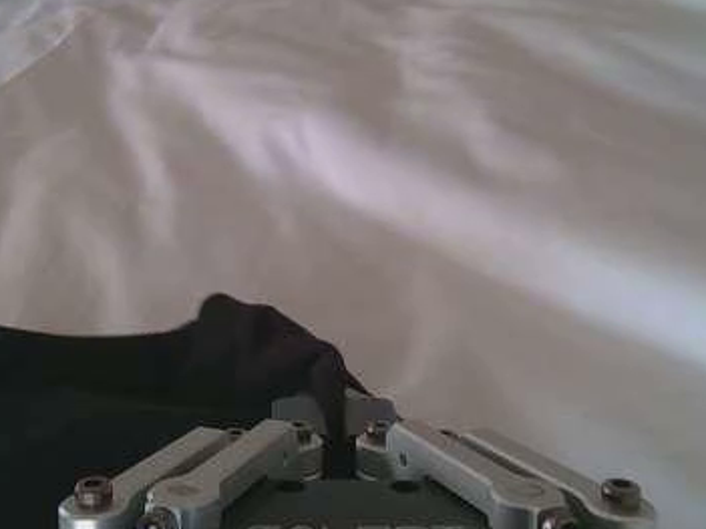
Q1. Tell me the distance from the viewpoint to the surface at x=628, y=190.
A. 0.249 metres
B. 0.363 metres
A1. B

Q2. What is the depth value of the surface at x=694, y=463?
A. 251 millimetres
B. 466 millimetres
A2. A

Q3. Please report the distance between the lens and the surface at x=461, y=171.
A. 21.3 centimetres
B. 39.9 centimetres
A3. B

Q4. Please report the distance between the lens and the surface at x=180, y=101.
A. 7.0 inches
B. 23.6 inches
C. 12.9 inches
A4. B

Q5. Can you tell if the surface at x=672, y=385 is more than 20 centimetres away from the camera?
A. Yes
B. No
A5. A

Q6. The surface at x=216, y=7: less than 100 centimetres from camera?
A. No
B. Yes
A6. B

